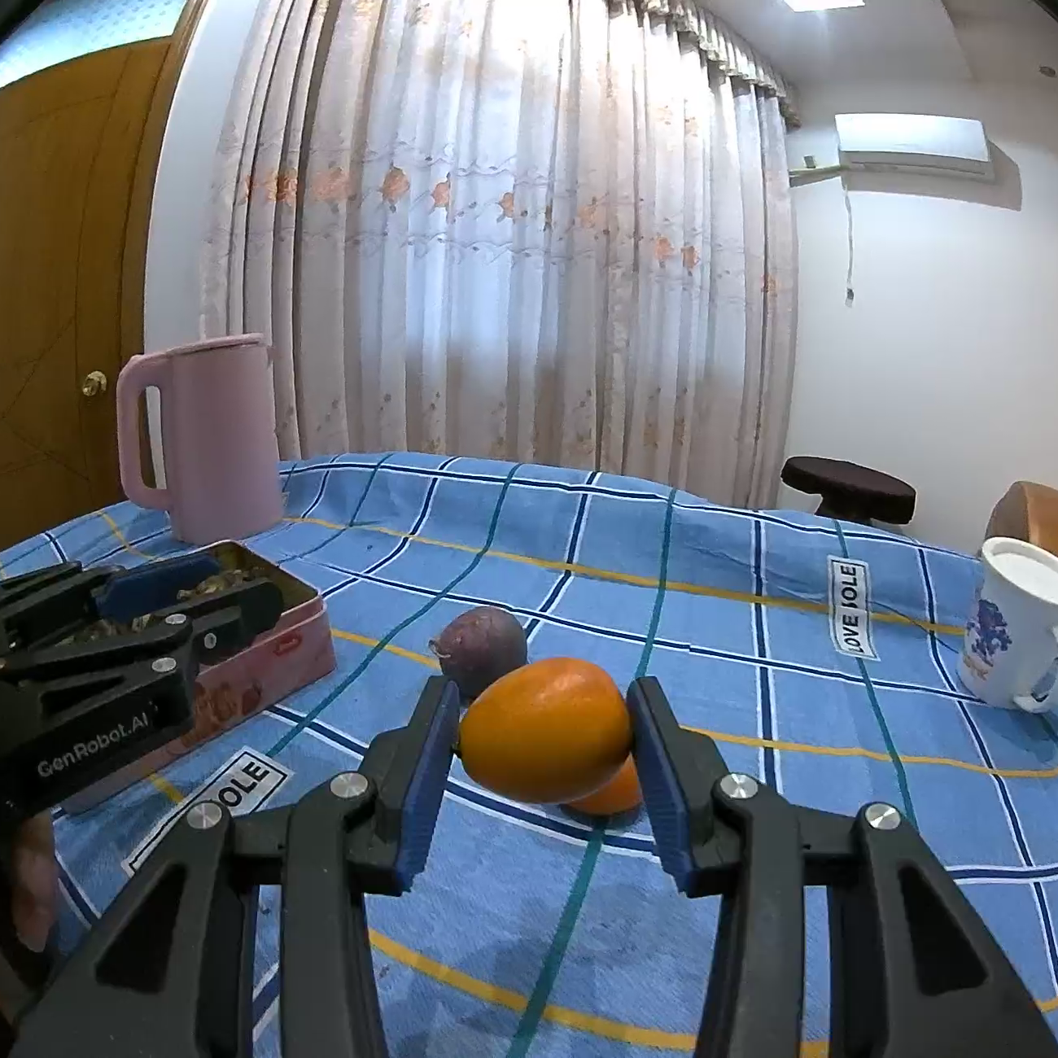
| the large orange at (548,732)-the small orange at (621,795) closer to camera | large orange |
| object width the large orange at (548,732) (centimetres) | 4 |
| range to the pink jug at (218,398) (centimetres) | 41 |
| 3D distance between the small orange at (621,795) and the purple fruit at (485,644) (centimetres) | 10 |
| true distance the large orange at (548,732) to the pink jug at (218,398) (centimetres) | 49 |
